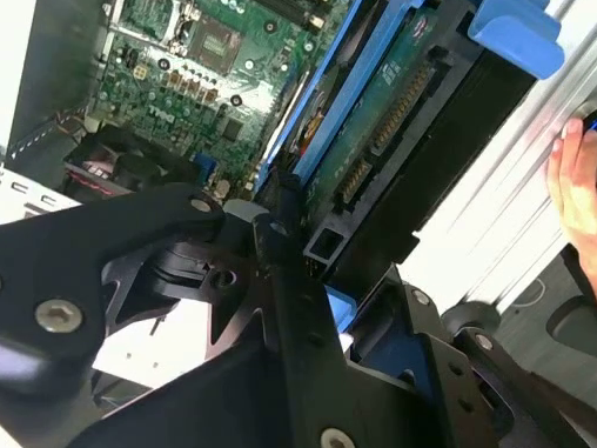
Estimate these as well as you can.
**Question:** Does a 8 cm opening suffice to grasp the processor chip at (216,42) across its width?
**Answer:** yes

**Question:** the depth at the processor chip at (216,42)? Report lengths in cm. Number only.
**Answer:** 42.3

